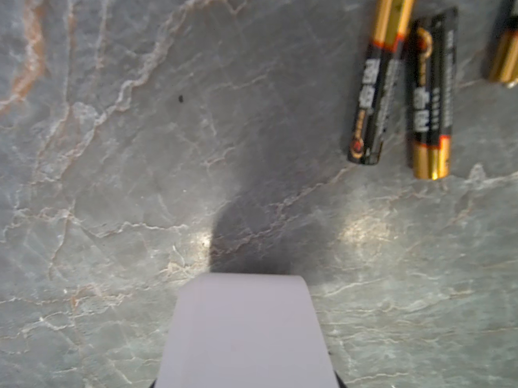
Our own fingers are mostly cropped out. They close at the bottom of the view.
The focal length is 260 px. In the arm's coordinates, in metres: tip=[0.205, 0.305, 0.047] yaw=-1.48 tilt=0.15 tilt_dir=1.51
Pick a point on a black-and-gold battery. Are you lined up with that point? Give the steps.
Black-and-gold battery: pixel (394, 23)
Where the gripper would land: (259, 304)
Gap right in the image ≈ 0.035 m
Gap up in the image ≈ 0.103 m
Image right, in the arm's axes = (cos(yaw), sin(yaw)) = (cos(-1.48), sin(-1.48)) = (0.091, -0.996)
Image up, in the arm's axes = (-sin(yaw), cos(yaw)) = (0.996, 0.091)
Move = gap right × image right + gap up × image up = 0.035 × (0.091, -0.996) + 0.103 × (0.996, 0.091) = (0.106, -0.025) m
New position = tip + move = (0.205, 0.305) + (0.106, -0.025) = (0.311, 0.280) m
Distance to move = √(0.106² + (-0.025)²) = 0.109 m
Lined up (within 0.02 m)? 0.109 ≥ 0.02, so no
